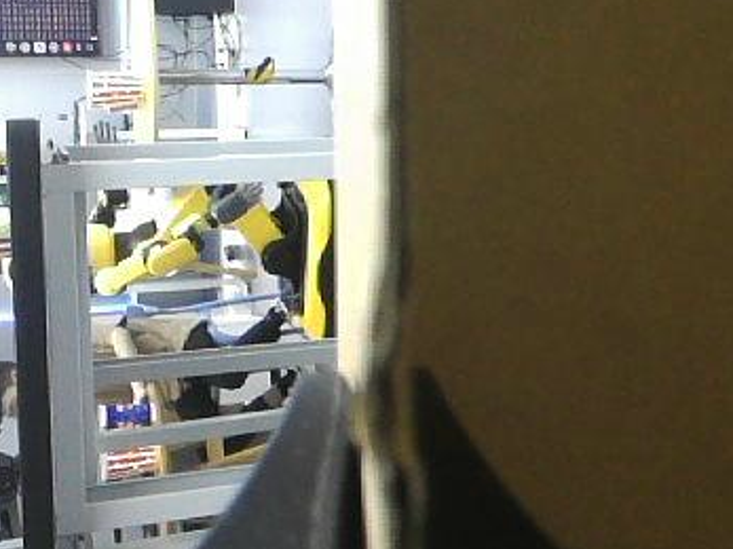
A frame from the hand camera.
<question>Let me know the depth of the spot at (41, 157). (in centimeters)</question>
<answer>Roughly 169.2 cm from the viewpoint.</answer>
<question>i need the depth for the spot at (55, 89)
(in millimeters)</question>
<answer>Around 5897 mm.</answer>
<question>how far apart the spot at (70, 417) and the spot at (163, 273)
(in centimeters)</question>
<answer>Around 175.2 cm.</answer>
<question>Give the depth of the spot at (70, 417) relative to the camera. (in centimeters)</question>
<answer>I'd say 180.0 cm.</answer>
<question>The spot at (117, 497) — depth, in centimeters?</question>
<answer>The camera is 188.8 cm from the spot at (117, 497).</answer>
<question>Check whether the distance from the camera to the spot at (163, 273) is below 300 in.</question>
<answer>Yes.</answer>
